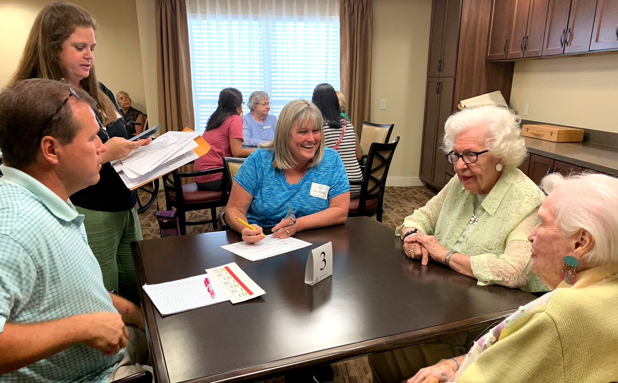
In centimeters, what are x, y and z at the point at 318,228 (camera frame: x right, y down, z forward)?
(5, 17, 193)

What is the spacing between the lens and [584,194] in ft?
2.96

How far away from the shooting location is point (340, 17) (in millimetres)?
5262

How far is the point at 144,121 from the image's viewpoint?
6273 mm

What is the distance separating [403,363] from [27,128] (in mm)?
1317

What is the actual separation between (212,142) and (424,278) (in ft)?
9.11

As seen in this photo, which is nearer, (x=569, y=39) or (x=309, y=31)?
(x=569, y=39)

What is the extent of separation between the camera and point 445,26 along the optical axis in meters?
5.01

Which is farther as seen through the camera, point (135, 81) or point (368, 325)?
point (135, 81)

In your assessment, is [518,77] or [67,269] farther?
[518,77]

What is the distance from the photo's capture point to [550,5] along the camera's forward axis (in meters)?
3.63

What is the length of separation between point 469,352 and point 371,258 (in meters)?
0.55

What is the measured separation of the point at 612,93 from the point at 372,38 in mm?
2887

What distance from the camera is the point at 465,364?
1093 mm

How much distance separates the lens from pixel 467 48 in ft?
15.3

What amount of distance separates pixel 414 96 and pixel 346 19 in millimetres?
1424

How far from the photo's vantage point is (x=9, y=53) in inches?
241

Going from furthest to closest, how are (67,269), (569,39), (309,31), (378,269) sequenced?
(309,31) → (569,39) → (378,269) → (67,269)

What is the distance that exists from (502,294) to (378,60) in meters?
4.76

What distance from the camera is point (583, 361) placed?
772 mm

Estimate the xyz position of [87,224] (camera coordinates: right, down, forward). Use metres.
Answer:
(-0.93, 0.14, 1.71)

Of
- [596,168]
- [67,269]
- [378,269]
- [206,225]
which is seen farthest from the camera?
[206,225]

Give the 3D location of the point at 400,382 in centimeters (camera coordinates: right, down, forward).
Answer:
(31, 65, 137)
